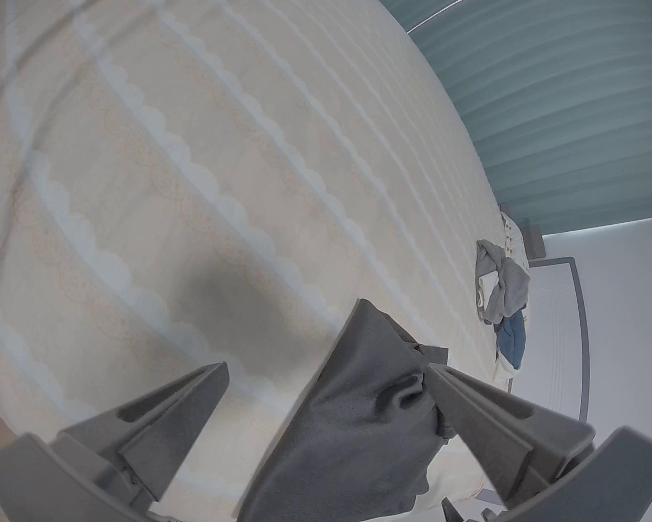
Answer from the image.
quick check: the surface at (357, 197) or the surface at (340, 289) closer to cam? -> the surface at (340, 289)
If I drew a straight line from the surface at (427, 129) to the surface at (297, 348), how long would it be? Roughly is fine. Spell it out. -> fifty centimetres
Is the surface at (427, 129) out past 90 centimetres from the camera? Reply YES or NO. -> NO
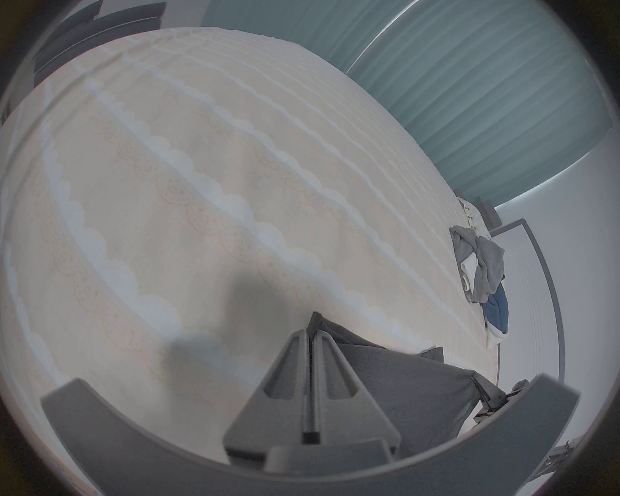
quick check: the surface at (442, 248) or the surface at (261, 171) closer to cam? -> the surface at (261, 171)
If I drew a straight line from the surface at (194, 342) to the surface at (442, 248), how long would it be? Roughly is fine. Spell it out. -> forty-two centimetres
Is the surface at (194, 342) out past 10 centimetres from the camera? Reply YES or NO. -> NO
